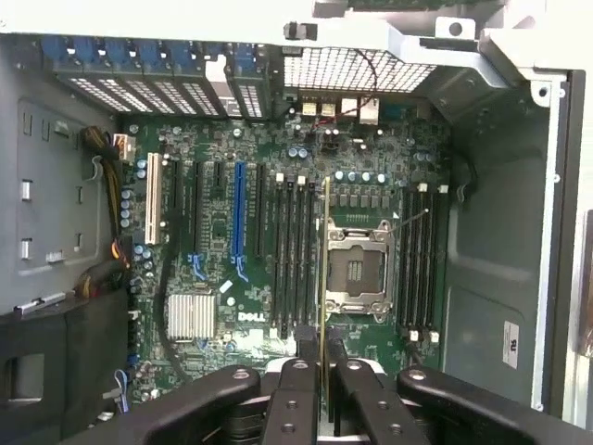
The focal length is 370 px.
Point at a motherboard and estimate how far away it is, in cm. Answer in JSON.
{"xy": [252, 185], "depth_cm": 35.7}
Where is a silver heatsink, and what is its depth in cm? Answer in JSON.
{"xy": [192, 312], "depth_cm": 35.5}
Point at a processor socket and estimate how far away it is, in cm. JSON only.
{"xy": [359, 252], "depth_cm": 35.9}
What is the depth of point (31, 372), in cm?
23.0
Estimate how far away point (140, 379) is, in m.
0.361
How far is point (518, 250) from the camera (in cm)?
25.8
